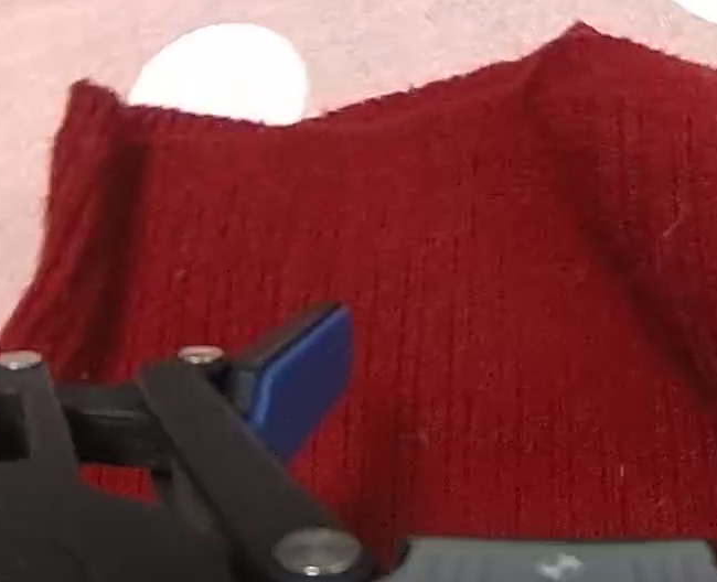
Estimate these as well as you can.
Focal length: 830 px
Give me the direct distance from the point at (353, 8) to the point at (161, 74).
1. 0.9 inches
2. 1.7 inches
3. 3.2 inches
4. 0.5 inches
3
Let me check the distance from the point at (693, 335) to the point at (421, 259).
1. 5.7 inches
2. 10.2 inches
3. 1.7 inches
4. 3.1 inches
4
Estimate the distance from the camera to the point at (328, 558).
1. 4.1 inches
2. 2.7 inches
2
How far away from the viewer does the point at (569, 336) sit?
1. 12.9 inches
2. 8.7 inches
2
checking depth order, the point at (353, 8) or the point at (299, 574) nearer the camera?
1. the point at (353, 8)
2. the point at (299, 574)
2
